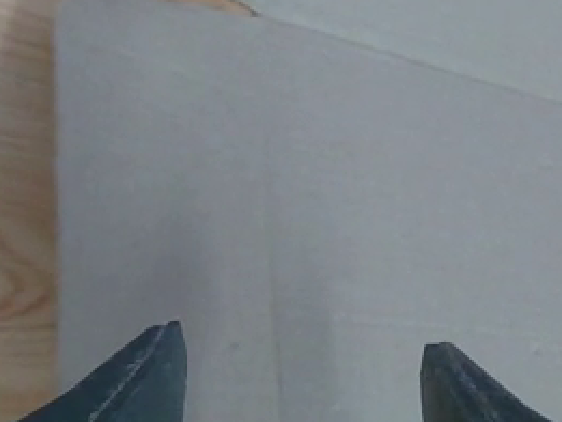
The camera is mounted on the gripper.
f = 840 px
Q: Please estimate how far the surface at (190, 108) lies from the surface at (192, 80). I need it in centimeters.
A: ~0.8 cm.
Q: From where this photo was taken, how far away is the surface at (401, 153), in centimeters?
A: ~24.3 cm.
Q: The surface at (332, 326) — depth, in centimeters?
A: ~21.2 cm.
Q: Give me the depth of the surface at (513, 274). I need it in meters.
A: ~0.248 m.
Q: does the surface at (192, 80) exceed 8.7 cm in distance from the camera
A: Yes.
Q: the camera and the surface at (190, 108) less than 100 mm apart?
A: No.
